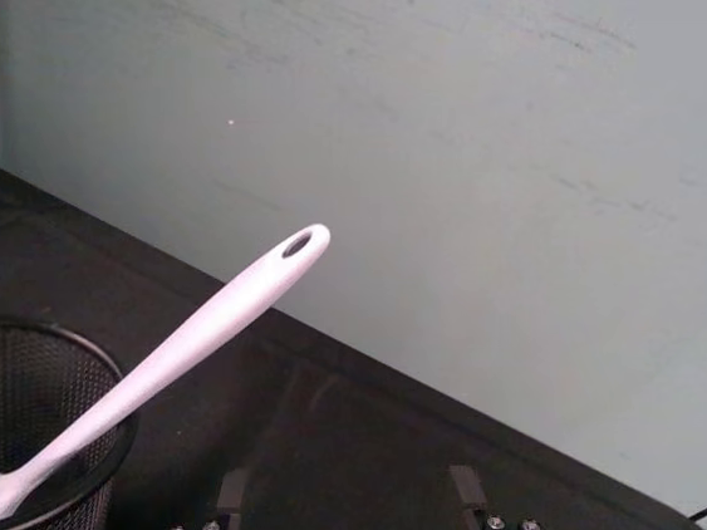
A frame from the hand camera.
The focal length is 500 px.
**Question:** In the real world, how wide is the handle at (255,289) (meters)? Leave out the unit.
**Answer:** 0.012

